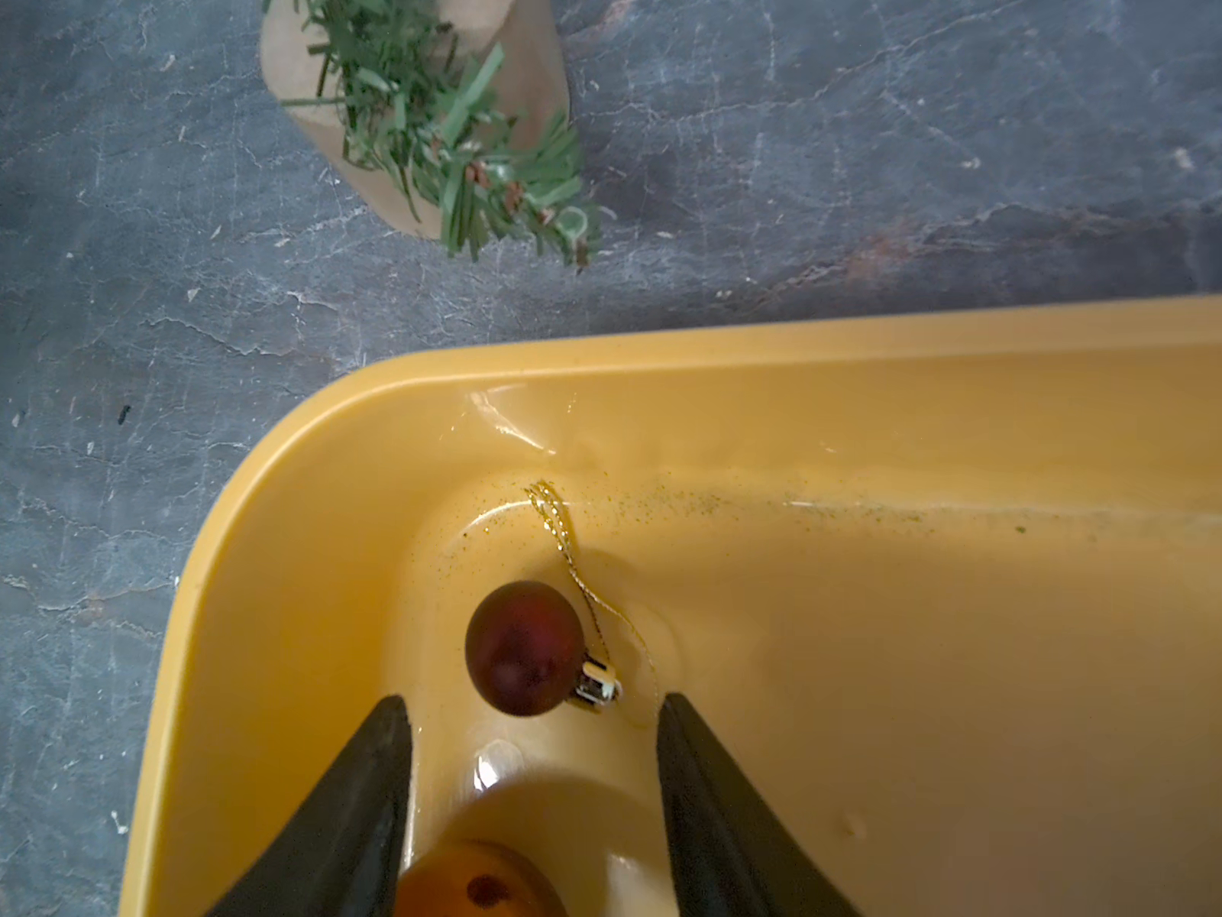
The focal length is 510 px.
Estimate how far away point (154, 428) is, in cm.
19.0
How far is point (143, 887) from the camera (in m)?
0.081
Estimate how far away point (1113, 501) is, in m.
0.108
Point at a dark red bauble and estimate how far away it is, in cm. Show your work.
Location: (526, 635)
Edges: (467, 663), (582, 634)
Size in the image = √((582 - 467)² + (663 - 634)²) = 119 px
Actual size ≈ 2.7 cm
Distance = focal length · actual size / size in the image = 510 · 2.7 / 119 = 11.6 cm
